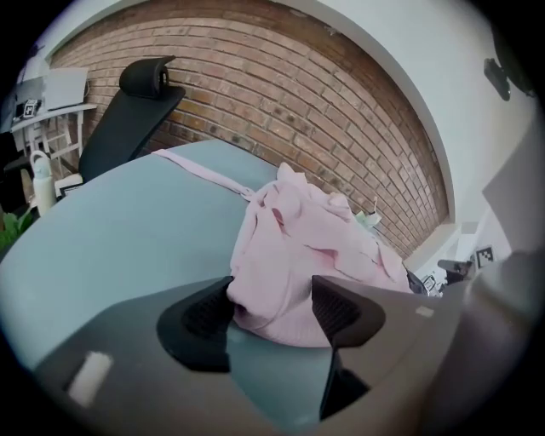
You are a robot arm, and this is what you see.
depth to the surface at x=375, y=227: 780 millimeters
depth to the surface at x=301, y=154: 534 millimeters
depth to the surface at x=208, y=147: 345 millimeters
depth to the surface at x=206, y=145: 359 millimeters
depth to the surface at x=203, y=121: 440 millimeters
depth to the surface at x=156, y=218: 110 millimeters
